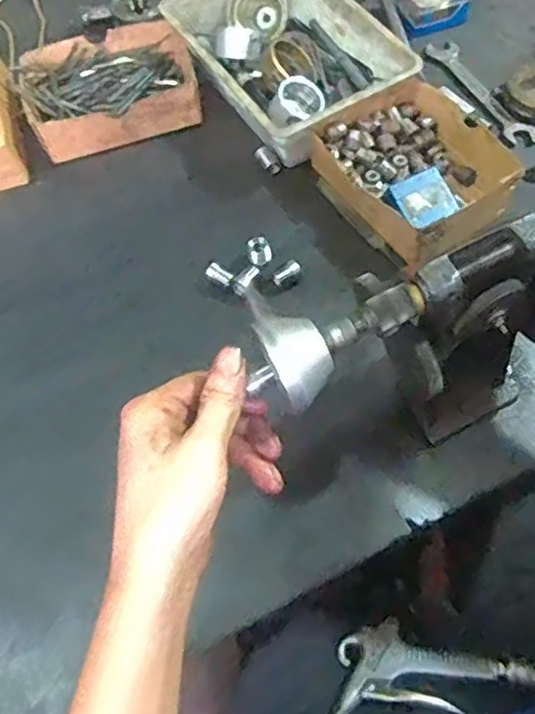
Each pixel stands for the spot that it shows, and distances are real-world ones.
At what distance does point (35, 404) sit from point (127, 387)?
0.235 ft

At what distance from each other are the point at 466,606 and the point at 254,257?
0.35 metres

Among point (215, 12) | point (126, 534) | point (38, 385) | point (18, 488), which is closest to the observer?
point (126, 534)

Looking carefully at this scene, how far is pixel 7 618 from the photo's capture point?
0.46m

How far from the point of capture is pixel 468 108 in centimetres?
62.7

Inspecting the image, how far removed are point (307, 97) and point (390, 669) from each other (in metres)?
0.51

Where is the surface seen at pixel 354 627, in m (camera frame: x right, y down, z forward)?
(0.076, 0.230, 0.579)

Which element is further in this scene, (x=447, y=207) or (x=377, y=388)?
(x=447, y=207)

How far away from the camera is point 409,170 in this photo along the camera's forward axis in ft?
1.95

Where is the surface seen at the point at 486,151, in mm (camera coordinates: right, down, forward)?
(206, -193, 571)

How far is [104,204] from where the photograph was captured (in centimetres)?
62.2

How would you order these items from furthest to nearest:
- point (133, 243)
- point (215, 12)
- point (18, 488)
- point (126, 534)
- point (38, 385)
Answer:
point (215, 12)
point (133, 243)
point (38, 385)
point (18, 488)
point (126, 534)

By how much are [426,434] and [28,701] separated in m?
0.32

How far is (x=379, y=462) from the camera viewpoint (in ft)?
1.57

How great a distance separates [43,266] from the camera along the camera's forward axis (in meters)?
0.60

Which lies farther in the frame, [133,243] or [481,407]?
[133,243]

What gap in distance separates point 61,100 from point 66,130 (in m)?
0.05

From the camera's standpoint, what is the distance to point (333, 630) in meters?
0.59

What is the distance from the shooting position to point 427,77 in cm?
67.1

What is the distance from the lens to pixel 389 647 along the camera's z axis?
551 mm

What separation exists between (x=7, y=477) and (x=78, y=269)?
200 mm

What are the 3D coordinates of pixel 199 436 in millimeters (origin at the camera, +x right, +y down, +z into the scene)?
(-32, 37, 316)

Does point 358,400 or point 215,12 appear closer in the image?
point 358,400
